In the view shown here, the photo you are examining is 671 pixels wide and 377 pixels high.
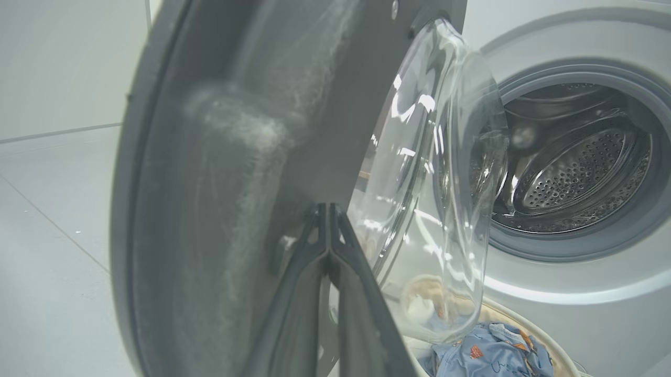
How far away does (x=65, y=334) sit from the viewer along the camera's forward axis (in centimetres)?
53.7

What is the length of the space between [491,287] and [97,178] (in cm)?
155.3

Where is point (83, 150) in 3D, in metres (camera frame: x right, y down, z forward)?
(-1.367, -0.181, 1.371)

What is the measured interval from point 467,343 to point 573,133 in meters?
0.604

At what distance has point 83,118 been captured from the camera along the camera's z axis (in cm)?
136.6

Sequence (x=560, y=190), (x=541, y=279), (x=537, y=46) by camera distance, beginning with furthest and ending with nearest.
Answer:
(x=560, y=190)
(x=541, y=279)
(x=537, y=46)

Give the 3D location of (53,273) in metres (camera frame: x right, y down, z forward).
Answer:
(-0.771, 0.248, 0.675)

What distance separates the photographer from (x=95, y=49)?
124.1 cm

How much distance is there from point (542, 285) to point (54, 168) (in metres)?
1.891

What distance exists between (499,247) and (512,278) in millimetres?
74

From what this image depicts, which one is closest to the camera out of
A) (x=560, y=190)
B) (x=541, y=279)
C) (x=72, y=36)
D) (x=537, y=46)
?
(x=537, y=46)

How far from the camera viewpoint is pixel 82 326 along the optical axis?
1.843 feet

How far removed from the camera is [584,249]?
0.428 metres

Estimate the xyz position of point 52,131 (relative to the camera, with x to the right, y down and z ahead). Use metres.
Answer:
(-1.481, -0.274, 1.294)

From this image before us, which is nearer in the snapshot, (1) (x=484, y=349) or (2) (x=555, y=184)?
(1) (x=484, y=349)

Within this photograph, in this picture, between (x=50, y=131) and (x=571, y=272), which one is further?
(x=50, y=131)

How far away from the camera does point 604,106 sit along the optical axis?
60.3cm

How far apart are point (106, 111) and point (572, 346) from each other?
6.948 ft

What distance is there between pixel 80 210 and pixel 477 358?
130.4 cm

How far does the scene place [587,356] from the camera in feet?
1.534

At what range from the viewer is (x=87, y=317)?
58.4cm

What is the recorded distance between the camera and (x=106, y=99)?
138.8 cm

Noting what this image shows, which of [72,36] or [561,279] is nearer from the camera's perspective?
[561,279]
